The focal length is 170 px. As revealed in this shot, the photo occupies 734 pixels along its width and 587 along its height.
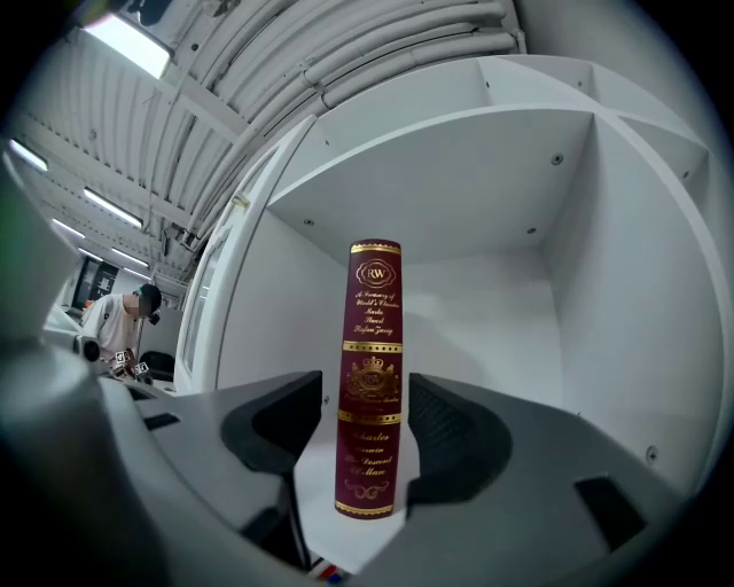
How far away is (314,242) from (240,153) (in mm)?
1349

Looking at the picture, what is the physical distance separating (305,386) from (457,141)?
0.702 feet

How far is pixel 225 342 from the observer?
15.0 cm

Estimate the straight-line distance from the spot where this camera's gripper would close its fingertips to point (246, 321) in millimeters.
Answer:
150

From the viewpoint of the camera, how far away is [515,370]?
0.653 ft

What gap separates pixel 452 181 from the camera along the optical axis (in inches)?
6.15

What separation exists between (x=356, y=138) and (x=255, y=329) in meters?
0.472

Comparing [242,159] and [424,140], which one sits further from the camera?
[242,159]

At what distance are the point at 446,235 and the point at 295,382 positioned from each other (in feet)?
0.852

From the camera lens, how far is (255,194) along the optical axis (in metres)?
0.206

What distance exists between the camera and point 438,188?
0.168m

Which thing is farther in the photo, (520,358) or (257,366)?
(520,358)

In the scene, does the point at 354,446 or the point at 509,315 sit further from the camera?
the point at 509,315

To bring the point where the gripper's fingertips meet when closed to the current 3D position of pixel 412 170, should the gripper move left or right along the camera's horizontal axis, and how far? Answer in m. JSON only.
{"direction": "right", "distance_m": 0.052}

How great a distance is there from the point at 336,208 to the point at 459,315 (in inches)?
9.83

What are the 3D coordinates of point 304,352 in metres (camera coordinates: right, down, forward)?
(-0.094, 0.092, 0.242)

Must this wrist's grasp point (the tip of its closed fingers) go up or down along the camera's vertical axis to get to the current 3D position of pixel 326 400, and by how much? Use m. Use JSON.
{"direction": "down", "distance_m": 0.136}

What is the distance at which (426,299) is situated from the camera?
30.4 cm

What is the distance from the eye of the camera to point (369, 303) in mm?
123

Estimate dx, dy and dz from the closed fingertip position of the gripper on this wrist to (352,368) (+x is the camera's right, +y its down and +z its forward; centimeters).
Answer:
(-0.3, -0.1, 0.4)

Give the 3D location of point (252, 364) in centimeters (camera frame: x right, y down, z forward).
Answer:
(-13.4, 8.6, 17.3)

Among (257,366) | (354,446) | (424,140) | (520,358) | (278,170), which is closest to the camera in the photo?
(354,446)

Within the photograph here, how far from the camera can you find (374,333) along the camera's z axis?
11.6 centimetres

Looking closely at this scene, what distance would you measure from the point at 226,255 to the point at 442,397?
252 millimetres

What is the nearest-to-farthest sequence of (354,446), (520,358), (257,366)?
(354,446) < (257,366) < (520,358)

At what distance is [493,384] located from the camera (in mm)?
209

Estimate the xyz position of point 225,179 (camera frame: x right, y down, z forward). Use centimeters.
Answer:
(-123.5, -97.1, 109.7)
